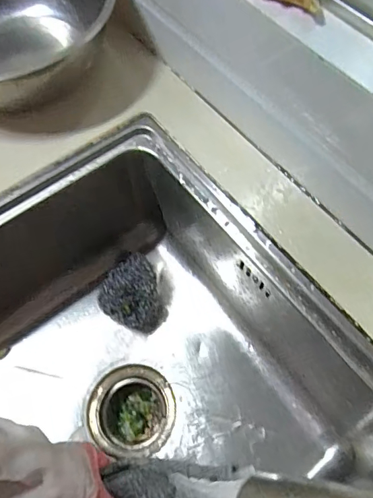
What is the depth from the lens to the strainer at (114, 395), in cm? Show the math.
Edges: (130, 364), (130, 459)
Real size across the line of sight: about 12.6 cm
Size in the image = 459 - 364 = 95 px
Focal length: about 450 px
Distance from the camera = focal length * real size / size in the image = 450 * 12.6 / 95 = 59.7 cm
